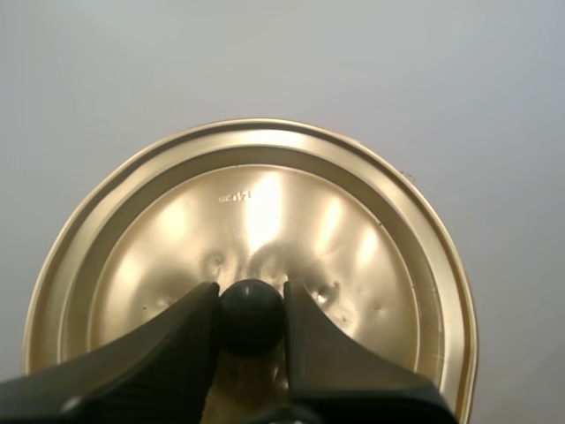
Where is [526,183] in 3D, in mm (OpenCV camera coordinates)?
(257, -30, 368)

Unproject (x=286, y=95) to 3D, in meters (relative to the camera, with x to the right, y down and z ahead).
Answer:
(-0.003, -0.120, 0.358)

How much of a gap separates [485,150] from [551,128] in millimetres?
73

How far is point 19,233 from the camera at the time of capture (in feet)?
1.197

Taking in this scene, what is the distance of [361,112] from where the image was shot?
360 mm

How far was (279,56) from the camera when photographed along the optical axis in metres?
0.356

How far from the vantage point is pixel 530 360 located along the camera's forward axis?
1.304ft

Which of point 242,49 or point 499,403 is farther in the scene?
point 499,403

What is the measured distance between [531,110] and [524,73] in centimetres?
4.0

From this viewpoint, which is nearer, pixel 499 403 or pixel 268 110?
pixel 268 110

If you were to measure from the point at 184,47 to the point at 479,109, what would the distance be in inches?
12.50

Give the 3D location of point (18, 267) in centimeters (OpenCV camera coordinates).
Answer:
(-29.3, 6.1, 36.8)

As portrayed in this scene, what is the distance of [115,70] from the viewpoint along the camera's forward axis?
0.355 meters

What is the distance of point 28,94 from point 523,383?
643mm

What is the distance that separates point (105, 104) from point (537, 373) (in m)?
0.573

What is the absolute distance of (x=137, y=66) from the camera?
35.5cm

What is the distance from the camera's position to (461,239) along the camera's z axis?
1.228 feet

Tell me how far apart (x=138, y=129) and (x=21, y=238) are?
174 millimetres

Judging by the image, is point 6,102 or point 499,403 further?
point 499,403

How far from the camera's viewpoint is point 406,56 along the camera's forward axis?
0.356m

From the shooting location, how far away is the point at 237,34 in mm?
355
